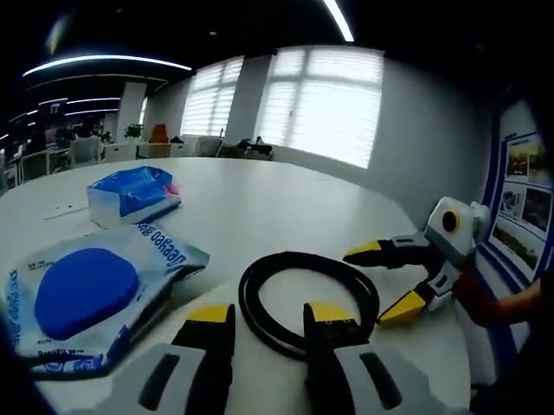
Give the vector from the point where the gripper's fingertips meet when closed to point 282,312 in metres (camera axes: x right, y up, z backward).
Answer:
(0.009, -0.029, -0.015)

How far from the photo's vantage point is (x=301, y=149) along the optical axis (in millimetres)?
2411

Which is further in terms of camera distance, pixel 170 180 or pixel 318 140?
pixel 318 140

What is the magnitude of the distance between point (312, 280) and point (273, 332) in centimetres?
9.1

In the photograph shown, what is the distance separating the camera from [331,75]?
1.885 m

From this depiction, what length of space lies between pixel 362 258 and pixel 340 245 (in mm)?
84

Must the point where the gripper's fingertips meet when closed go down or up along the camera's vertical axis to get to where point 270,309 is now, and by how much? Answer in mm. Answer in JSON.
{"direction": "down", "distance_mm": 26}

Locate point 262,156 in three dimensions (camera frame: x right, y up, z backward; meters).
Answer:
(-0.166, 0.865, -2.482)

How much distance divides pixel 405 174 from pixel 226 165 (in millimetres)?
1895

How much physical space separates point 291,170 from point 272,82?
2354 mm

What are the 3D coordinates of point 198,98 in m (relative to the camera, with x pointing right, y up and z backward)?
(-1.888, 2.970, -3.554)

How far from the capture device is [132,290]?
9.8 centimetres

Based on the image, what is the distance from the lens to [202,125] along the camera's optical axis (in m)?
3.628

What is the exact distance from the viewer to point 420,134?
1.403m

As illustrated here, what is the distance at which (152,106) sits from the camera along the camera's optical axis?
4.266 meters

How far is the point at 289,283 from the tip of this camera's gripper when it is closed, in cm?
5.9

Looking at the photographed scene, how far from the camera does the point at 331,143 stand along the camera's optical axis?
7.033 feet

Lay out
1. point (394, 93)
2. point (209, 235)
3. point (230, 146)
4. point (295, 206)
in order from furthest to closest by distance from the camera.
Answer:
point (230, 146)
point (394, 93)
point (295, 206)
point (209, 235)

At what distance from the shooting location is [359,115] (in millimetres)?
1826

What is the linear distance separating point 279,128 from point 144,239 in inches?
110.43

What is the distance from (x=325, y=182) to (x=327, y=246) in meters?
0.808

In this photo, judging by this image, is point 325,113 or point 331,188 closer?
point 331,188

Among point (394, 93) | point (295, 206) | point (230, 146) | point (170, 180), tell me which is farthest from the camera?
point (230, 146)

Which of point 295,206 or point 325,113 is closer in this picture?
point 295,206

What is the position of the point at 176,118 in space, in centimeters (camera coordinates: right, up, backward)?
(-270.5, 275.7, -394.3)

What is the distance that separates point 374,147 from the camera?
1802mm

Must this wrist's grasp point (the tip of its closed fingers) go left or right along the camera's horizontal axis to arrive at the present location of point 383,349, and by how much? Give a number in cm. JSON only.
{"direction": "right", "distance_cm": 4.7}
